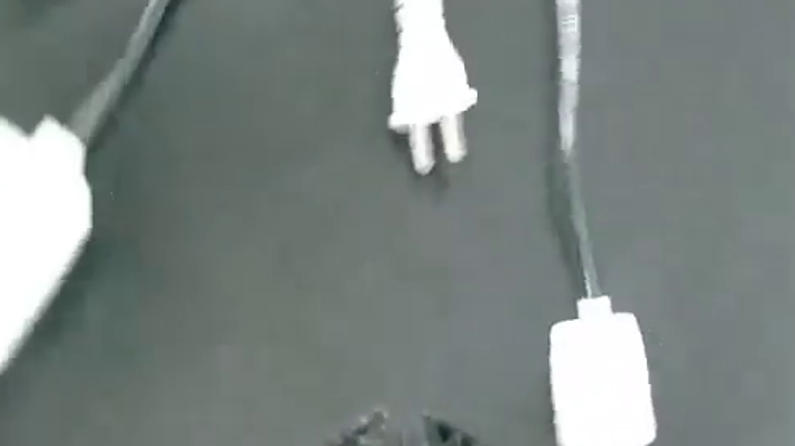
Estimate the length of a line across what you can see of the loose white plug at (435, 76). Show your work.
True size ≈ 2.4 cm
Endpoints: (392, 74), (467, 78)
Size in pixels = √((467 − 392)² + (78 − 74)²) = 75 px
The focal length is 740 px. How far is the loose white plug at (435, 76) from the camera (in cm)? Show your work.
Distance from the camera = focal length × true size ÷ size in pixels = 740 × 2.4 ÷ 75 = 23.7 cm
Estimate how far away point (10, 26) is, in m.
0.196
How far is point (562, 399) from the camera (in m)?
0.275
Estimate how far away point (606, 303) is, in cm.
27.3
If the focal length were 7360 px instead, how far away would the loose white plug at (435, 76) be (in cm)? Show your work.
Distance from the camera = focal length × true size ÷ size in pixels = 7360 × 2.4 ÷ 75 = 235.5 cm
